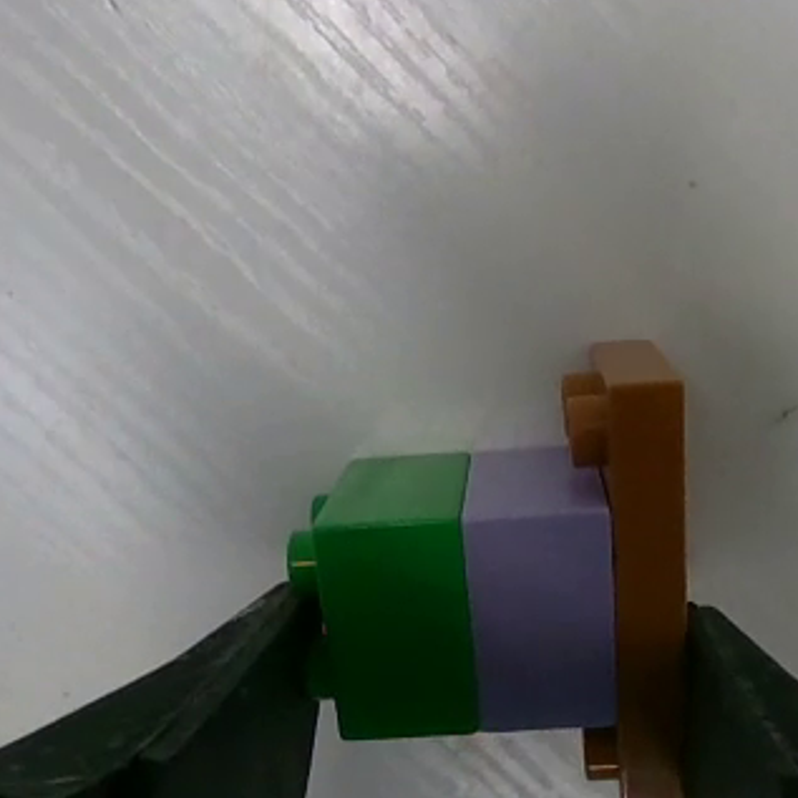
If you cropped rows off the top of the photo one at a time, which of the orange-brown lego @ (625, 406) or the green lego @ (378, 557) would disappear first?
Options: the green lego | the orange-brown lego
the orange-brown lego
Counting pixel columns from the left edge, does the purple lego @ (534, 519) sit in a higher-numbered column than the green lego @ (378, 557)?
Options: no | yes
yes
If someone viewed this photo upside down, would the orange-brown lego @ (625, 406) look lower than the green lego @ (378, 557) to them?
Options: yes | no
yes
After flipping this image so top swaps with bottom, is the purple lego @ (534, 519) on the right or left?
Options: left | right
right
